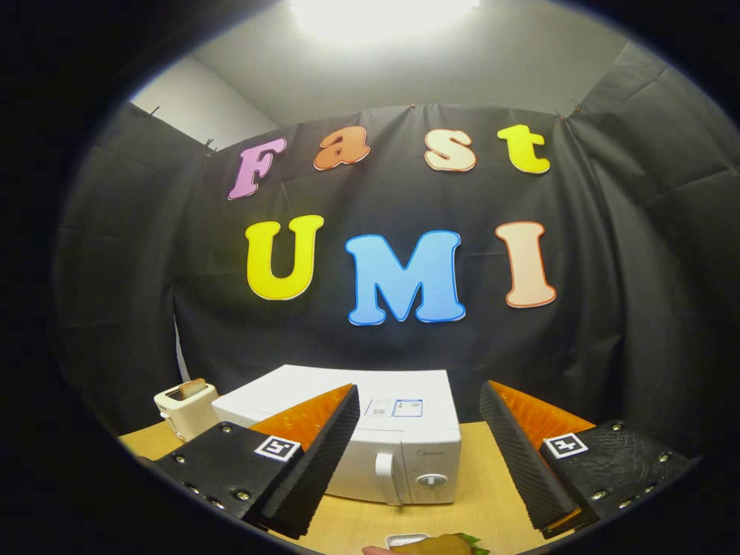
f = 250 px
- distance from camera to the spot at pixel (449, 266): 27 in.
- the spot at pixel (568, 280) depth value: 23 in.
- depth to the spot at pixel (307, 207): 34 in.
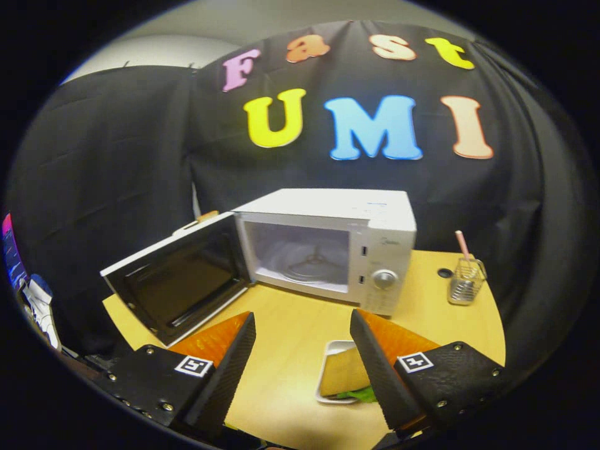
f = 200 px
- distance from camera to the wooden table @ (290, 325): 16 in.
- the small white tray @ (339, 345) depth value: 12 in.
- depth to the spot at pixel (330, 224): 14 in.
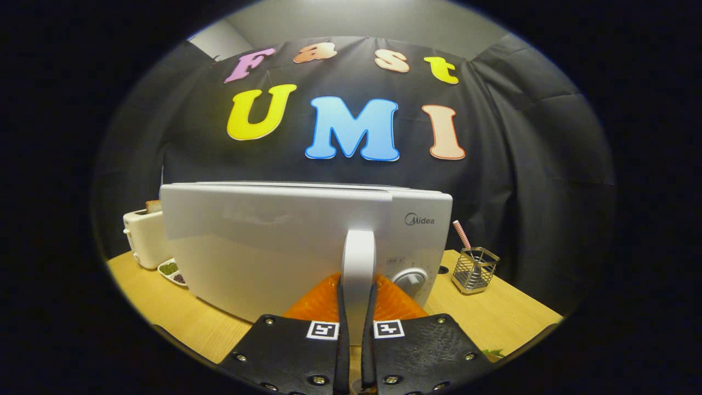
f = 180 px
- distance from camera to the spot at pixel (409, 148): 24 in.
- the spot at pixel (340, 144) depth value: 24 in.
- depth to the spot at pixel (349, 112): 24 in.
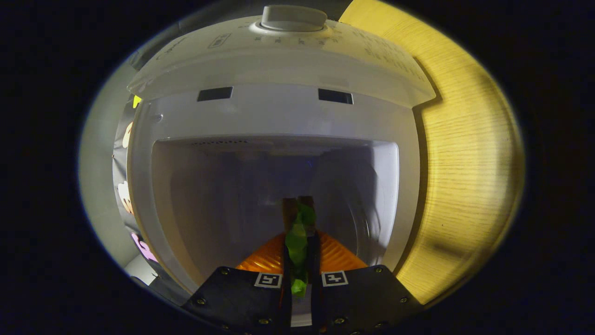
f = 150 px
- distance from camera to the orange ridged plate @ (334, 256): 3 in.
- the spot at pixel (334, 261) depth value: 3 in.
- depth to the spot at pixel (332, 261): 3 in.
